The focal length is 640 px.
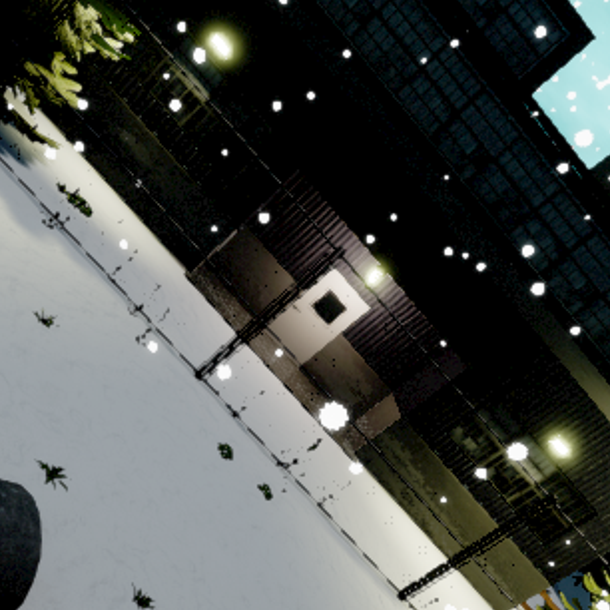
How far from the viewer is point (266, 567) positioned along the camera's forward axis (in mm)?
7603

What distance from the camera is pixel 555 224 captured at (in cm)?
1522

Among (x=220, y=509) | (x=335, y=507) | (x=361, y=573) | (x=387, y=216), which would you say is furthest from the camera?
(x=387, y=216)

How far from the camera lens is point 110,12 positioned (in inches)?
437

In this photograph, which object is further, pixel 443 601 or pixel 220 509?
pixel 443 601

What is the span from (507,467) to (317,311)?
6.15 m

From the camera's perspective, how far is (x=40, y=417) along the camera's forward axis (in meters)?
5.89

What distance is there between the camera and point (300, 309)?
17.5 metres

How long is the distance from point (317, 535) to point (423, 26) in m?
10.6

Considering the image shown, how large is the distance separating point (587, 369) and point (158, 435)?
37.2 ft

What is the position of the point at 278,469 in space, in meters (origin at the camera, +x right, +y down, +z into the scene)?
(-0.48, 2.83, 10.59)

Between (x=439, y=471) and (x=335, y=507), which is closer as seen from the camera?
(x=335, y=507)

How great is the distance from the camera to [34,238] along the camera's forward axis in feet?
29.7

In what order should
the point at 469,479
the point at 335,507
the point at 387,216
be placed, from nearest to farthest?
the point at 335,507
the point at 387,216
the point at 469,479

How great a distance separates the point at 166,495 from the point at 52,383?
177 cm

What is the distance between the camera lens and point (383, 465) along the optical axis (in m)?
16.0

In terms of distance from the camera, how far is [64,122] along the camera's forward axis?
1472 centimetres

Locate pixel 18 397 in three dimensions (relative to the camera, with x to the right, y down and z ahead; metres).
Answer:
(-2.80, 0.90, 5.84)

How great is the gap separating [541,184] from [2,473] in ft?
43.3

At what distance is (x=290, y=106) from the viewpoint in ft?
48.2

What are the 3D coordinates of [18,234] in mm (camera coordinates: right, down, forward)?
(-4014, -967, 8681)

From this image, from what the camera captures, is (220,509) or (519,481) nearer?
(220,509)

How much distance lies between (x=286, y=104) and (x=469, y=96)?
382 centimetres
